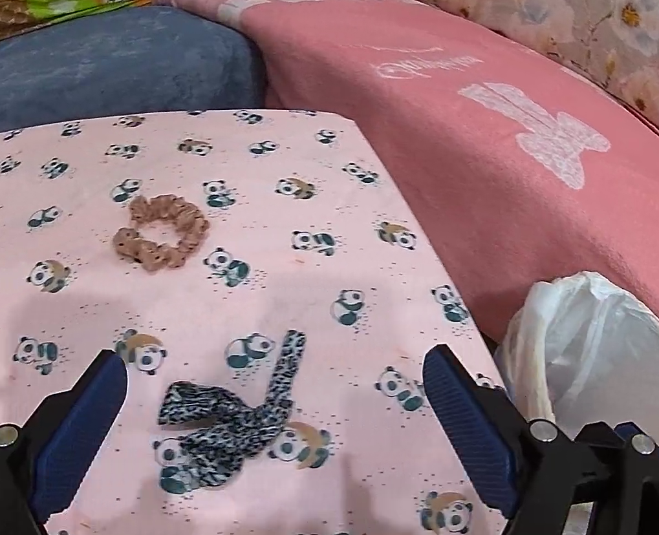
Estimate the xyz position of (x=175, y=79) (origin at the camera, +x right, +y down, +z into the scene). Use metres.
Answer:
(-0.254, -0.317, 0.582)

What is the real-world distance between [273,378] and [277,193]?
0.177 metres

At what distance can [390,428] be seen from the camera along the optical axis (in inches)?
9.11

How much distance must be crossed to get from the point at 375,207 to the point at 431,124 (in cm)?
17.2

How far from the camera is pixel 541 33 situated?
0.801m

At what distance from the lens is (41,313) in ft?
0.736

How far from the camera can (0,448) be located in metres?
0.055

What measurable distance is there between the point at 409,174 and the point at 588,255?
0.255m

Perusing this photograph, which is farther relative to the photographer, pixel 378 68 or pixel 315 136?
pixel 378 68

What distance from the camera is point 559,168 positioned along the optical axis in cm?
41.4

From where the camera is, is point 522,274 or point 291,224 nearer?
point 291,224

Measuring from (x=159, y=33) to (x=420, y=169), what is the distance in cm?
55.5

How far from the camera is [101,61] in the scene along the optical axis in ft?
1.702

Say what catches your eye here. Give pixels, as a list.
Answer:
- black-and-white leopard-print fabric hair tie (231,415)

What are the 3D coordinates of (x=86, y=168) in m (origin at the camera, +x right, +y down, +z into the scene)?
(-0.231, -0.094, 0.322)

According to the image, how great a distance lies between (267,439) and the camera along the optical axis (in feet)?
0.662

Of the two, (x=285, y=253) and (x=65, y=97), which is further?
(x=65, y=97)

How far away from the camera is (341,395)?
240mm
